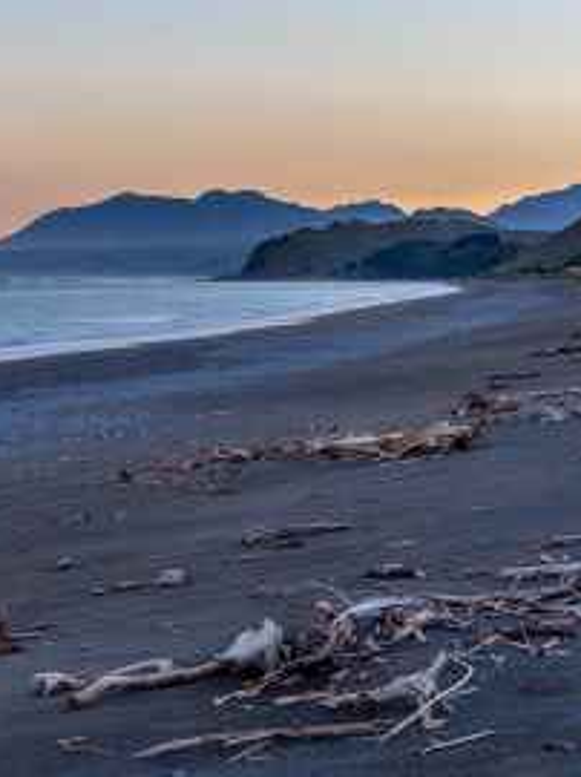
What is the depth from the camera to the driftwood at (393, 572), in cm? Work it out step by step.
Edges: (361, 575), (425, 573)
Real size parallel to the image plane ≈ 30.5 cm
Size in the image = sqrt((425 - 361)^2 + (575 - 573)^2) = 64 px
Focal length ≈ 1540 px
Depth = focal length * real size / size in the image = 1540 * 30.5 / 64 = 733.9 cm
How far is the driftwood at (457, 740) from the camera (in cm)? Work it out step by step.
Edges: (419, 751), (496, 733)
Real size parallel to the image plane ≈ 22.8 cm
Size in the image = sqrt((496 - 419)^2 + (751 - 733)^2) = 79 px
Depth = focal length * real size / size in the image = 1540 * 22.8 / 79 = 444.5 cm
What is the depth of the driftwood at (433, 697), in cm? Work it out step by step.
Edges: (384, 742), (472, 664)
Real size parallel to the image plane ≈ 35.7 cm
Size in the image = sqrt((472 - 384)^2 + (742 - 664)^2) = 118 px
Depth = focal length * real size / size in the image = 1540 * 35.7 / 118 = 465.9 cm
